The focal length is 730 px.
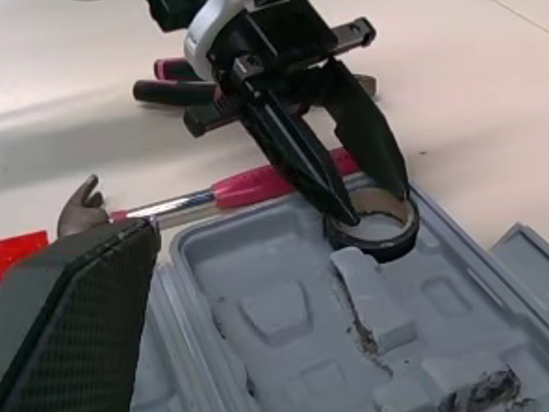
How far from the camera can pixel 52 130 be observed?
0.477m

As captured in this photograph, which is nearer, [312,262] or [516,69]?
[312,262]

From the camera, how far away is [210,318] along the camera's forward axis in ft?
0.993

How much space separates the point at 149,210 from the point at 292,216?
0.078 meters

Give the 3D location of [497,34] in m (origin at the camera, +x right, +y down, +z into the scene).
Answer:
(0.161, -0.124, 0.503)

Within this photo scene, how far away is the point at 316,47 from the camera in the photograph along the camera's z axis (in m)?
0.341

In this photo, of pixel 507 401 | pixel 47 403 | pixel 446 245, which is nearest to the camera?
pixel 47 403

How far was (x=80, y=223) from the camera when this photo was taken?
1.238 ft

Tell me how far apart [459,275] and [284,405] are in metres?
0.093

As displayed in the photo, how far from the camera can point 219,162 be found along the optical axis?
1.347ft

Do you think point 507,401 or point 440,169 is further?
point 440,169

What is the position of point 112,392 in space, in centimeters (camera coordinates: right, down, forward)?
(-1.9, 2.2, 8.7)

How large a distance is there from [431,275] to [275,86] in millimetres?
116

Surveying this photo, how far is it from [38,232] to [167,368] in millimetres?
137

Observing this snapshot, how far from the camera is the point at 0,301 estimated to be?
7.7 cm

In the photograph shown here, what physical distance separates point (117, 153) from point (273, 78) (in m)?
0.136

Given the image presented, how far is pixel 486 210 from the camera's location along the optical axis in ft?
1.127

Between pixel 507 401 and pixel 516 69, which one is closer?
pixel 507 401

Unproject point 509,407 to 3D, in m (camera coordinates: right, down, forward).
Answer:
(0.083, 0.071, 0.249)

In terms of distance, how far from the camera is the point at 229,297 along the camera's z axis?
318 mm

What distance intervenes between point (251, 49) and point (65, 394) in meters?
0.275

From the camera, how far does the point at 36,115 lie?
0.498 meters

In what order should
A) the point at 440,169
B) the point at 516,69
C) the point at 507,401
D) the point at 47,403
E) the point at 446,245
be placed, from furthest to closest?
the point at 516,69 > the point at 440,169 > the point at 446,245 > the point at 507,401 > the point at 47,403
